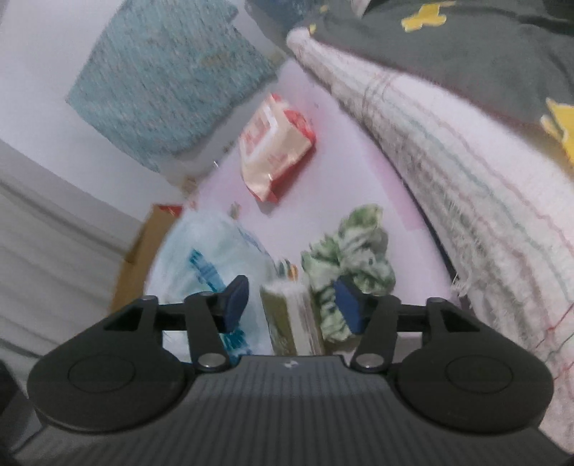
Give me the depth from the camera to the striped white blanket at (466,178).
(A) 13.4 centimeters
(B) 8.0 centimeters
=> A
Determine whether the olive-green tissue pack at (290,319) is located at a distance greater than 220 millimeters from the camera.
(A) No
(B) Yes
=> A
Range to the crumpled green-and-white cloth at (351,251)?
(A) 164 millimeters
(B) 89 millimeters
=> A
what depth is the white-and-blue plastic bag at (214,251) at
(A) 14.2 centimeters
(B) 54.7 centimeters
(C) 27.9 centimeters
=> C
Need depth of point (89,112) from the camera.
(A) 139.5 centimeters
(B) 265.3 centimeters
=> A
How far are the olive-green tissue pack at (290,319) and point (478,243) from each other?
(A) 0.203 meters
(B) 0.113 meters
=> B
